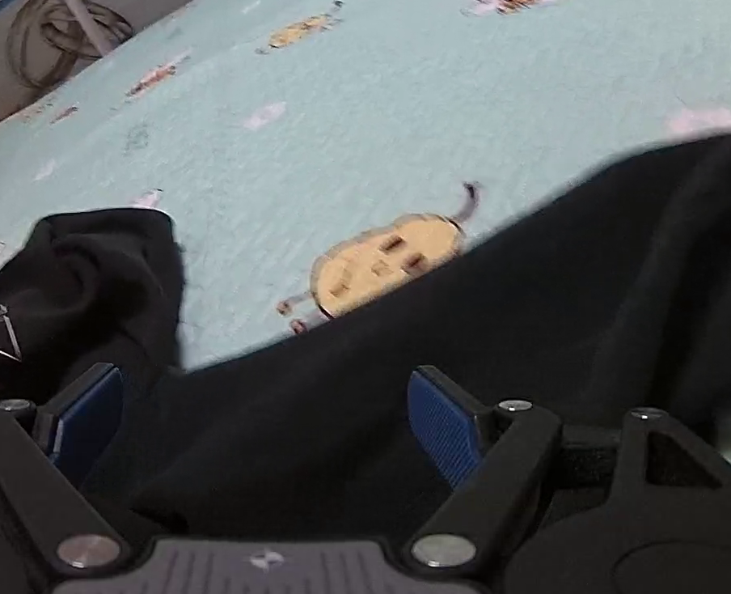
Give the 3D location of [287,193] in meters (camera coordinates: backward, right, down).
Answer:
(-0.511, -0.067, -0.089)

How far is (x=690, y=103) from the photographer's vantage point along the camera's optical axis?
0.360 metres

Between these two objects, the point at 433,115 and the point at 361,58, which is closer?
the point at 433,115

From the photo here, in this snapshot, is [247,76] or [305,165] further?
[247,76]

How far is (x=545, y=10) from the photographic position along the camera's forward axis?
1.792 ft

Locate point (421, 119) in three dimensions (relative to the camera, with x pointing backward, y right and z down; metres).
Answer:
(-0.504, 0.051, -0.151)

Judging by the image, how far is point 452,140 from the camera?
45.8 cm

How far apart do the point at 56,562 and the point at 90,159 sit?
91.1 centimetres

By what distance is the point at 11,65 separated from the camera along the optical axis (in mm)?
2167

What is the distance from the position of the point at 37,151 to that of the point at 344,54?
0.725 meters

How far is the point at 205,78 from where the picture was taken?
2.825 feet

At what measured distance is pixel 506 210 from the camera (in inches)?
14.63

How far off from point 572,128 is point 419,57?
0.817 ft

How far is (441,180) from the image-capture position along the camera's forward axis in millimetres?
429

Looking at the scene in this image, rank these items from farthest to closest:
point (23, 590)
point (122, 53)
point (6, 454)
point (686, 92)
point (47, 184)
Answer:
point (122, 53), point (47, 184), point (686, 92), point (6, 454), point (23, 590)

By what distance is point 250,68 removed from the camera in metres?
0.807

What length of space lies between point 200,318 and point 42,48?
239.7 centimetres

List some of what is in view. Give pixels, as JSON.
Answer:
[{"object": "black garment", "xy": [550, 287]}]
